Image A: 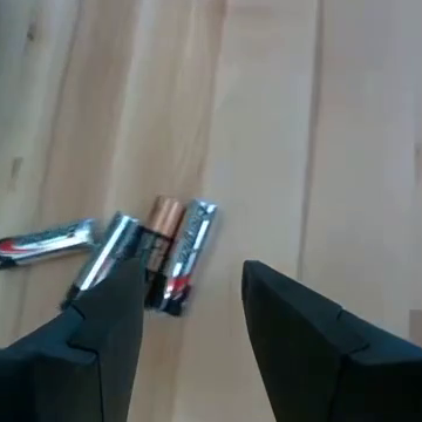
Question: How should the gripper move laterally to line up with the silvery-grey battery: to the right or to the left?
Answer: left

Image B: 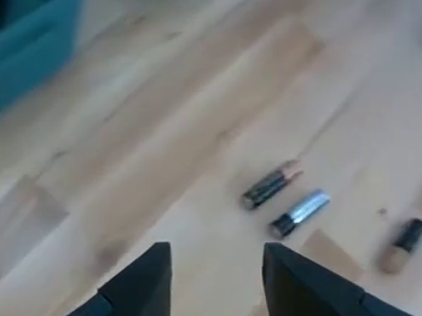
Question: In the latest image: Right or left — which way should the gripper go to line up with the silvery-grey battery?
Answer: right

